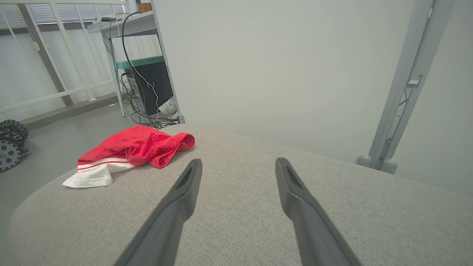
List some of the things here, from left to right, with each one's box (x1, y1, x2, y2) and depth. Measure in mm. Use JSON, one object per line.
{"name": "red and white cloth", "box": [62, 125, 195, 188], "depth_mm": 389}
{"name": "gray desk", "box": [88, 10, 185, 123], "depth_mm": 1023}
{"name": "teal box", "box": [117, 55, 164, 69], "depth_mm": 1620}
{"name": "black computer tower", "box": [125, 62, 173, 115], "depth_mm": 1751}

